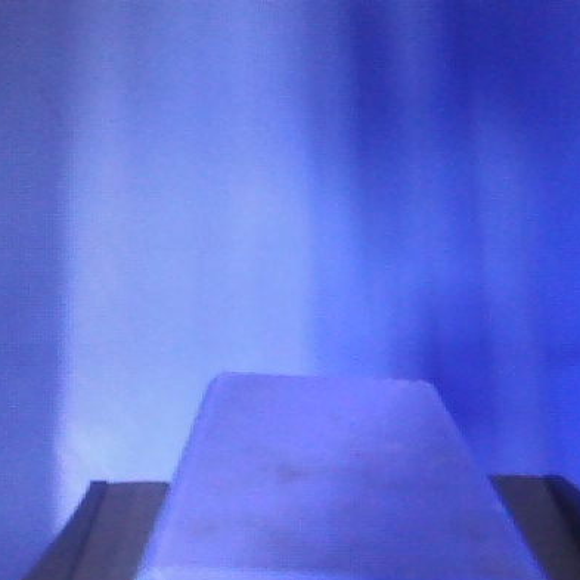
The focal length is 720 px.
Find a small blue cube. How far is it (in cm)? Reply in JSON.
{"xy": [337, 564], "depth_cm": 7.4}
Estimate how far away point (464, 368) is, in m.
0.392
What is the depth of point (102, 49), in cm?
40.4
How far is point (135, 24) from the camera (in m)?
0.411
